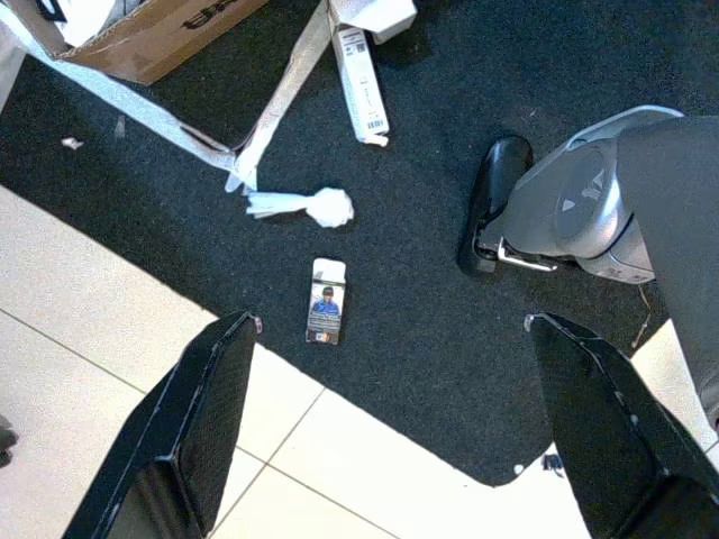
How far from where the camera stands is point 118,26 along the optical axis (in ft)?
1.330

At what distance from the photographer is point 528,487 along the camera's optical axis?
0.774 m

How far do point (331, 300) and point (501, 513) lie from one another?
19.40 inches

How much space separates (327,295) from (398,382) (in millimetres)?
184

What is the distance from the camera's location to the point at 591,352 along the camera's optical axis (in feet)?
0.277

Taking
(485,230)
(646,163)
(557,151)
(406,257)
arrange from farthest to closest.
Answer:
1. (406,257)
2. (485,230)
3. (557,151)
4. (646,163)

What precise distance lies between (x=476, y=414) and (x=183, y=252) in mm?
518

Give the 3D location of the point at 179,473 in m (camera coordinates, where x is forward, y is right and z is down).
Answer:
(0.066, -0.028, 0.030)

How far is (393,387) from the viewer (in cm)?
71.6

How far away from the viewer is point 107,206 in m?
0.635

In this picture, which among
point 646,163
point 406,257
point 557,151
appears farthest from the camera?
point 406,257

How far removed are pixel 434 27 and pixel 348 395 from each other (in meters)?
0.542

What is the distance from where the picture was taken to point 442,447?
749 mm

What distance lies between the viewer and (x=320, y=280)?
656mm

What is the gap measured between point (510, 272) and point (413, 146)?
9.05 inches

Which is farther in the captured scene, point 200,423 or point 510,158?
point 510,158

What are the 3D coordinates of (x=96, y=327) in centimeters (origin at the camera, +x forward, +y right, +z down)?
(69.3, -42.1, 9.0)

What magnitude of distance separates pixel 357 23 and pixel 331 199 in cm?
21.3

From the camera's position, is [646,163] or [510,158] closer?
[646,163]

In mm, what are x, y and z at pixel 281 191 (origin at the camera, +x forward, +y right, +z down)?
(628, -120, -107)

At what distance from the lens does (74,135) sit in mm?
608

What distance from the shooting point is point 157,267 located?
66.1cm
